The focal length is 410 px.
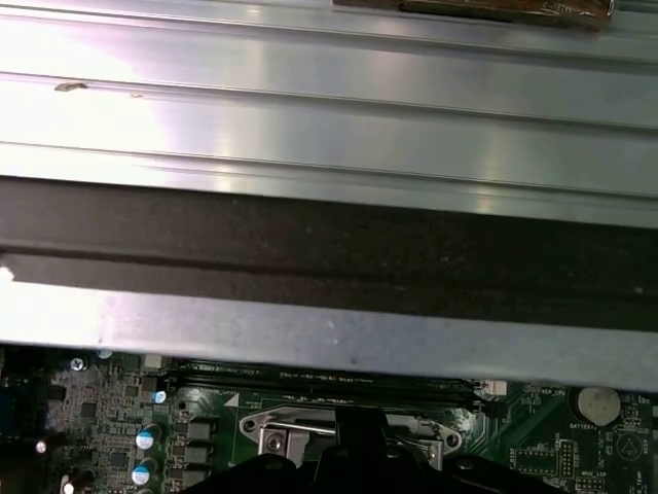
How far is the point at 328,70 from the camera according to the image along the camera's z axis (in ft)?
0.760

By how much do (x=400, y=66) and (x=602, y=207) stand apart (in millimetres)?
139

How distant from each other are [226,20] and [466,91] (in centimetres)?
14.4

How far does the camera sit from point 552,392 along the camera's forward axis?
0.192 metres

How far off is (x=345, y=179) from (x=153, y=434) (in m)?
0.158

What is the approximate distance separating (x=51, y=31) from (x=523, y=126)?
0.276 m

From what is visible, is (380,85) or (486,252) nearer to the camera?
(486,252)

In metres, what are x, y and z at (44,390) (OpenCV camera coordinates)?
(-0.132, 0.064, 0.187)

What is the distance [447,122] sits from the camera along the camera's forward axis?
23.0 centimetres

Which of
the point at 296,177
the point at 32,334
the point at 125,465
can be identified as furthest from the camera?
the point at 296,177

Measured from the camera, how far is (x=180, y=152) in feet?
0.752

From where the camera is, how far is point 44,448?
0.569ft

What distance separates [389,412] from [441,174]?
0.129 metres

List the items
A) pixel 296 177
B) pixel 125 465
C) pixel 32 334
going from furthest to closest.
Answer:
1. pixel 296 177
2. pixel 125 465
3. pixel 32 334

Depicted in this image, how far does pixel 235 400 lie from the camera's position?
0.617 feet

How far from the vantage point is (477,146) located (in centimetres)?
22.9

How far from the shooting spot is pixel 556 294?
0.151 feet

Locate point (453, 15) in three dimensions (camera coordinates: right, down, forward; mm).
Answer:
(73, -139, 236)

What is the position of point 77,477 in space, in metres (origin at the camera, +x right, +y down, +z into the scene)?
(-0.111, 0.099, 0.177)

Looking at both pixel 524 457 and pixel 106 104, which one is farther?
pixel 106 104

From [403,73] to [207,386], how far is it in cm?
19.7

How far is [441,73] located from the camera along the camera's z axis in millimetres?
232

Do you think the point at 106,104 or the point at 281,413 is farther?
the point at 106,104
